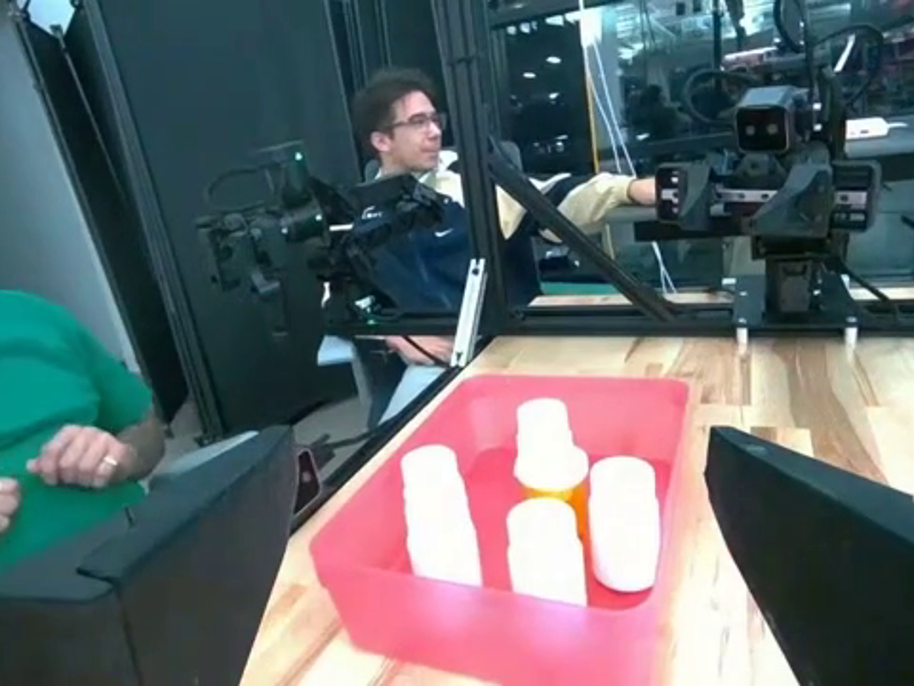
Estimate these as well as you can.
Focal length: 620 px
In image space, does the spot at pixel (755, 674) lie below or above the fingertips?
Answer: below
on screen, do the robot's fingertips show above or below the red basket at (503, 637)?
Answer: above
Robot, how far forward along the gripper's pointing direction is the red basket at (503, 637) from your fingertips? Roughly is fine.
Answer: 14 centimetres
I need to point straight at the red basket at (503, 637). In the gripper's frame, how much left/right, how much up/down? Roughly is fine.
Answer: right by 1 centimetre, then down by 19 centimetres
